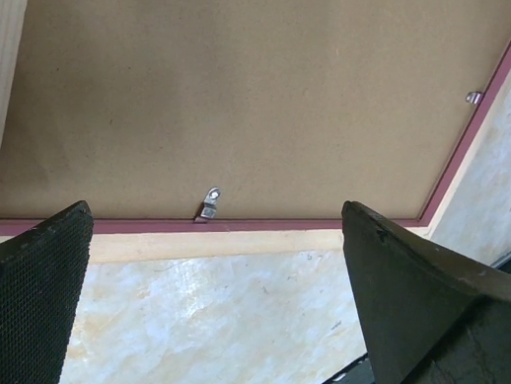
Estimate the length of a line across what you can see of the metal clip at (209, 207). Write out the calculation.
Real size ≈ 1.9 cm
Endpoints: (203, 221), (218, 188)
Size in the image = sqrt((218 - 203)^2 + (221 - 188)^2) = 36 px
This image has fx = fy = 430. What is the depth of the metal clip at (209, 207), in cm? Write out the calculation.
Depth = focal length * real size / size in the image = 430 * 1.9 / 36 = 22.7 cm
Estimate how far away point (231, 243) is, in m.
0.24
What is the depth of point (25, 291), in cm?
9.6
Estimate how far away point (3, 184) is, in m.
0.16
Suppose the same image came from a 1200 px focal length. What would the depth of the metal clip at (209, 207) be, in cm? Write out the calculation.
Depth = focal length * real size / size in the image = 1200 * 1.9 / 36 = 63.3 cm
